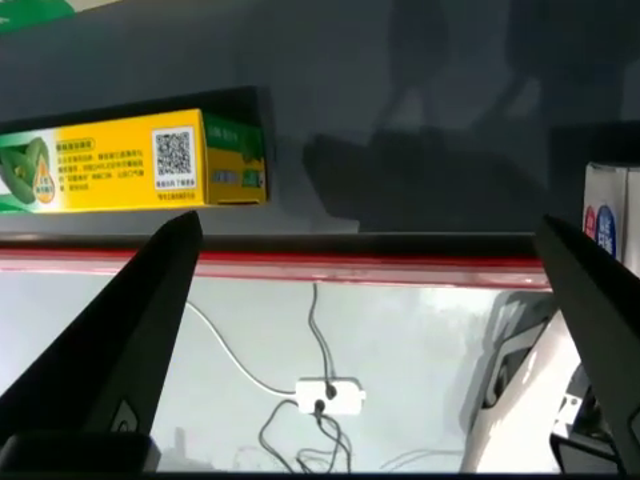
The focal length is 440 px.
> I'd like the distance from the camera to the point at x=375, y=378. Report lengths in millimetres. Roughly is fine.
1138 mm
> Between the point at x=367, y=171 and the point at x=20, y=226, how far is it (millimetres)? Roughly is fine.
210 mm
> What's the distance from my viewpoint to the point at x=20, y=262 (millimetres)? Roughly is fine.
272 mm
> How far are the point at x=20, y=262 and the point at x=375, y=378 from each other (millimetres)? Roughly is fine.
989 mm
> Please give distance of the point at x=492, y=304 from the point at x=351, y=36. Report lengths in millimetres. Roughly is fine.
922 mm
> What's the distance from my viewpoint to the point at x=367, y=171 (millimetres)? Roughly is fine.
181 mm
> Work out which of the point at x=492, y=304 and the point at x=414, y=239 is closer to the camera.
the point at x=414, y=239
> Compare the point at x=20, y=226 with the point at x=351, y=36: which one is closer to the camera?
the point at x=351, y=36
